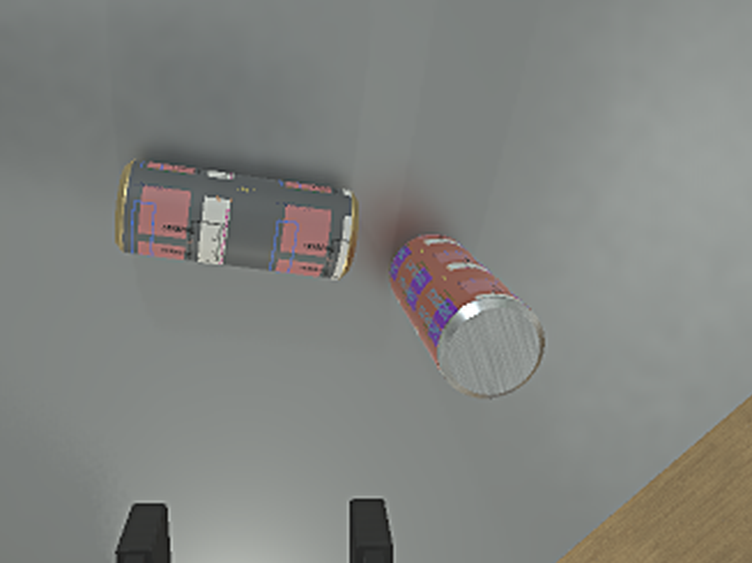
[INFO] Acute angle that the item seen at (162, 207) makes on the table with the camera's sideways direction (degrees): 10
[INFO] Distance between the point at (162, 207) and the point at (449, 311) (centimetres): 16.3
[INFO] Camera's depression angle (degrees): 70
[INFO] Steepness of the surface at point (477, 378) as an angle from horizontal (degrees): 2
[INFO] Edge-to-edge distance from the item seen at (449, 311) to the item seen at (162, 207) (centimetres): 3.3
